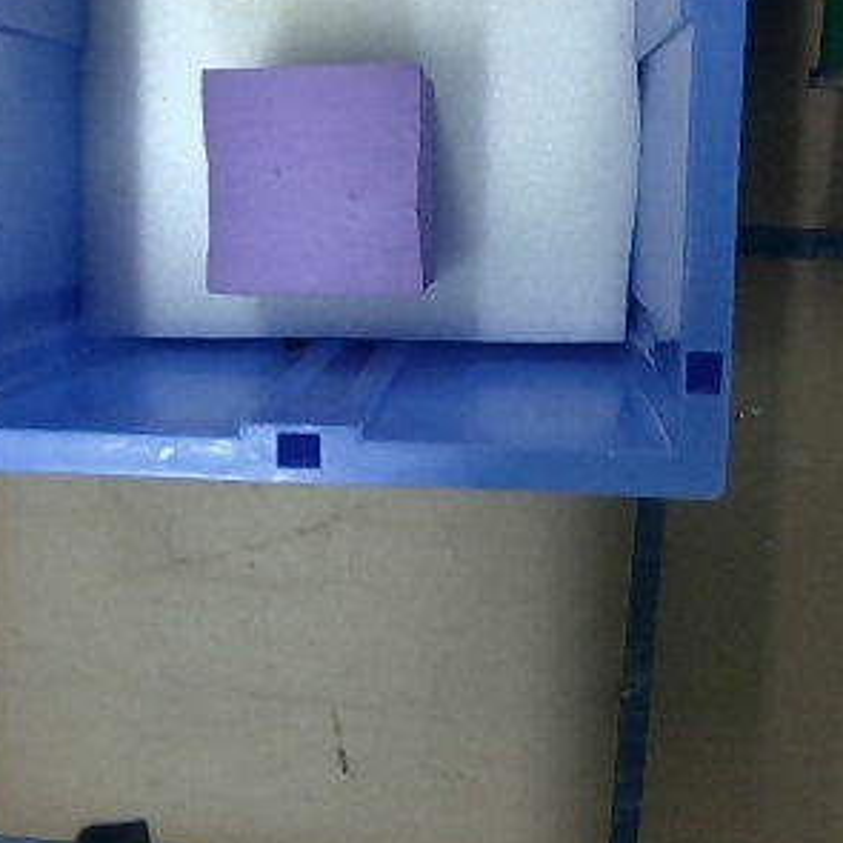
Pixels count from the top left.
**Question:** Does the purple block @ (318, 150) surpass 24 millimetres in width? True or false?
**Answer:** True.

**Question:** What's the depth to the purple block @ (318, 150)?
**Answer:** 351 millimetres, roughly.

